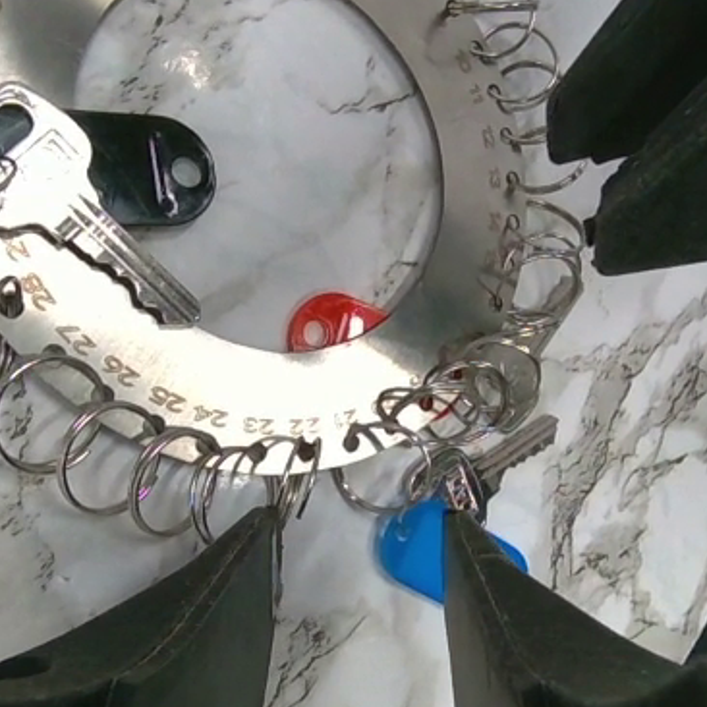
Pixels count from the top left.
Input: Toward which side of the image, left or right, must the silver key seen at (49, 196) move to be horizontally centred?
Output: right
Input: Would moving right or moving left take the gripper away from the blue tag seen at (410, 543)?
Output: left
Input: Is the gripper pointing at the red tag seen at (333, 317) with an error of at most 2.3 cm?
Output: yes
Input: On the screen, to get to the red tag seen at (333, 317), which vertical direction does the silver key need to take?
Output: down
